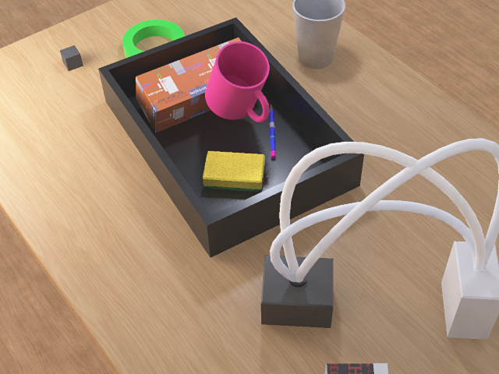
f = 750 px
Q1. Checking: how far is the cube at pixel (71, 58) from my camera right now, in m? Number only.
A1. 1.32

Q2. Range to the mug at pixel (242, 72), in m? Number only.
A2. 1.19

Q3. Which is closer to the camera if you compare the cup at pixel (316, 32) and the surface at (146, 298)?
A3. surface at (146, 298)

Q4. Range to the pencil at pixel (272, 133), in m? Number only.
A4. 1.21

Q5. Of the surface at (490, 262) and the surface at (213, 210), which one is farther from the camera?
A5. surface at (213, 210)

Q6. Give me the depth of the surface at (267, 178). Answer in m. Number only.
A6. 1.15

